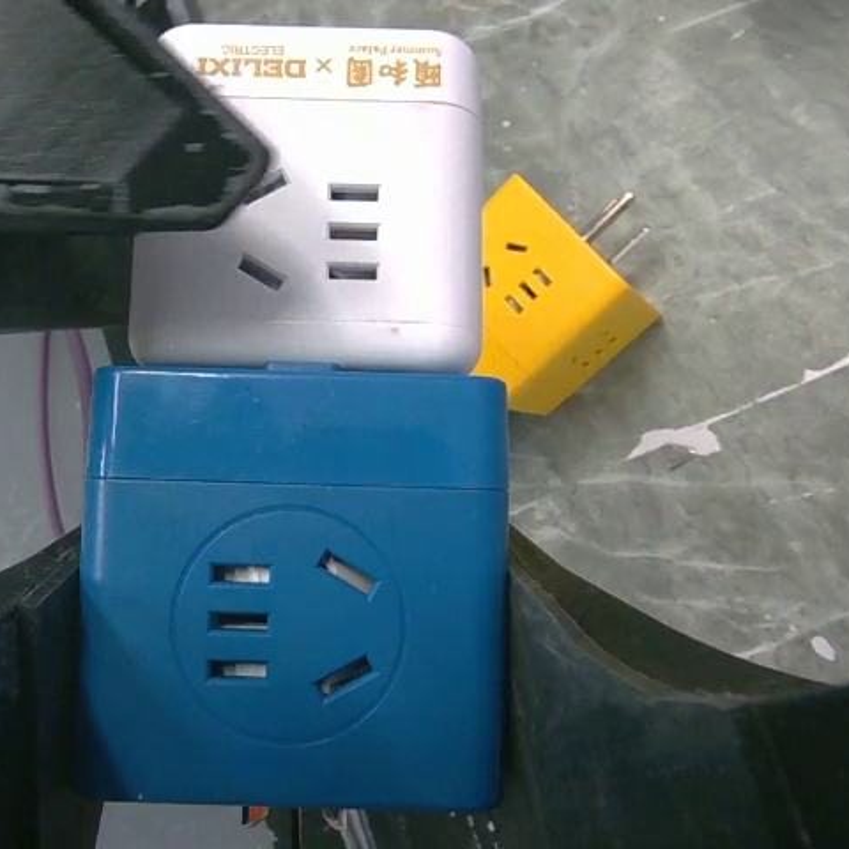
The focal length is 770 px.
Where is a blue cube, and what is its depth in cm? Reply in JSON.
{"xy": [296, 538], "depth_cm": 10.4}
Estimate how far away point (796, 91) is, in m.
0.269
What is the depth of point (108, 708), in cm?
10.3
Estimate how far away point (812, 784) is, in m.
0.044
